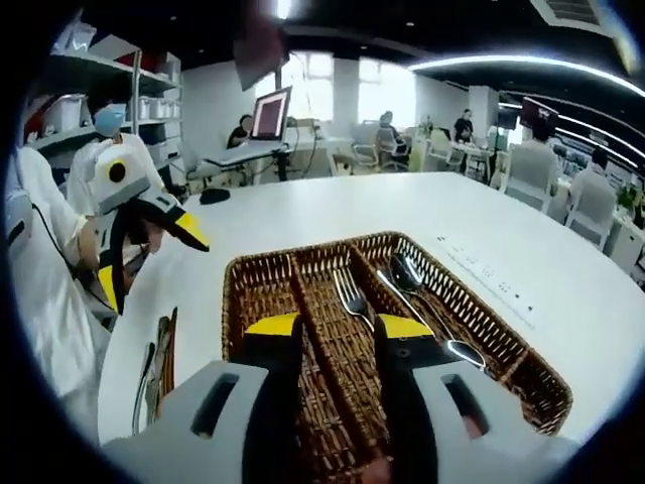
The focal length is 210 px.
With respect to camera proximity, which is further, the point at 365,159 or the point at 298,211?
the point at 365,159

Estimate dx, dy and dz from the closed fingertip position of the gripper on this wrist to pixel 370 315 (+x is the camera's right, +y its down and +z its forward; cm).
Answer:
(3.0, 4.6, 9.9)

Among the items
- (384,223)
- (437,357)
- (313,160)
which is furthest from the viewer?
(313,160)

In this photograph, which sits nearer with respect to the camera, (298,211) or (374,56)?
(298,211)

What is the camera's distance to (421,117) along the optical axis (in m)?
3.93

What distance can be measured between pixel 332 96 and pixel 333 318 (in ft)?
13.05

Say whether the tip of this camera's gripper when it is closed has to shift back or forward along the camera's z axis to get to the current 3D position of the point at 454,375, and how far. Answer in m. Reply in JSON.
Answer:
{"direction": "back", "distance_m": 0.078}

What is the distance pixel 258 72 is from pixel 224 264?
754 mm

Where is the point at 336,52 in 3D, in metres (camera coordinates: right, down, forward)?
(0.035, -3.216, 3.022)

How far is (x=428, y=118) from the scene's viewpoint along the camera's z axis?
396.9 centimetres

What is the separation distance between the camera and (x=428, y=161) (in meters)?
3.04

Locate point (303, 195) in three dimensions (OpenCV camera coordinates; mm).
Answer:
(-88, -90, 618)

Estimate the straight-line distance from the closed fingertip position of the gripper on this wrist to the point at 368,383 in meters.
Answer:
0.09

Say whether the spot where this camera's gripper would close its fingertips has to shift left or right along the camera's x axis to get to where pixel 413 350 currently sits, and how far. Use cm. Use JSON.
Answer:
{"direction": "right", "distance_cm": 2.1}

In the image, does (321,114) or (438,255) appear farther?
(321,114)

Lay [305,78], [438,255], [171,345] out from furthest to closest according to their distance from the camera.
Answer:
[305,78]
[438,255]
[171,345]

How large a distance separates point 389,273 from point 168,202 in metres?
0.29

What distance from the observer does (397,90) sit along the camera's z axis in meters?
3.61

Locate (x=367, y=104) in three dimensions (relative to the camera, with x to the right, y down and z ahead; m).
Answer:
(0.630, -2.312, 3.577)

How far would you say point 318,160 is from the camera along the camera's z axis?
2.27m

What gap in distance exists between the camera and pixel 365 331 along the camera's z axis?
208 millimetres

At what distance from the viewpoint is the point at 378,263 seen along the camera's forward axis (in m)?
0.31

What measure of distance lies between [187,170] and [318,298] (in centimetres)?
363.1

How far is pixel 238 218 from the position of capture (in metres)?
0.48

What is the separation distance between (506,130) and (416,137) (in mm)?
1670

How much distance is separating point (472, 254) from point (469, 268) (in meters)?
0.05

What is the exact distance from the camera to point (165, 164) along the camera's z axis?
89.60 inches
